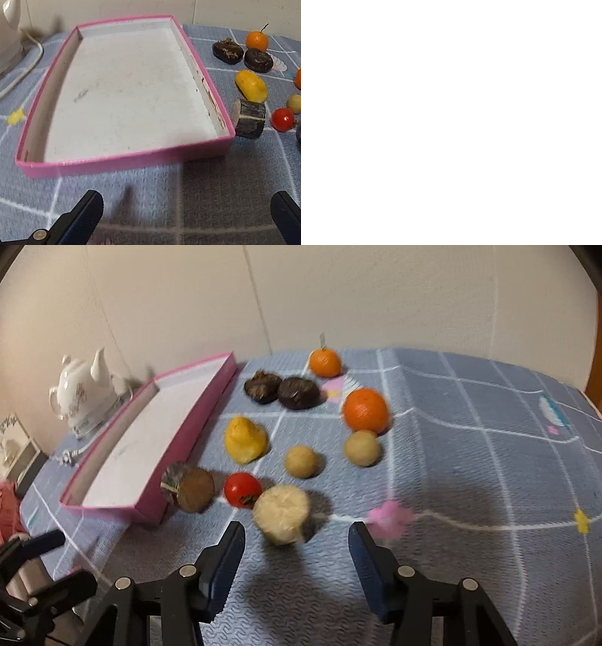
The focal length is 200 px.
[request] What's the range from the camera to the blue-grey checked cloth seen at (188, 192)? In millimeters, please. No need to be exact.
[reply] Roughly 149 millimeters
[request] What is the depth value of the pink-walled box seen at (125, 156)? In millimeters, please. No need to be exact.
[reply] Roughly 145 millimeters
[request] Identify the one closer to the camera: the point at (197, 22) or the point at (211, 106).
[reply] The point at (211, 106)
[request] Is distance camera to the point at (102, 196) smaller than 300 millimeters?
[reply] Yes
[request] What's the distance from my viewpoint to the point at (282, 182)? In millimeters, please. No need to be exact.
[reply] Roughly 145 millimeters
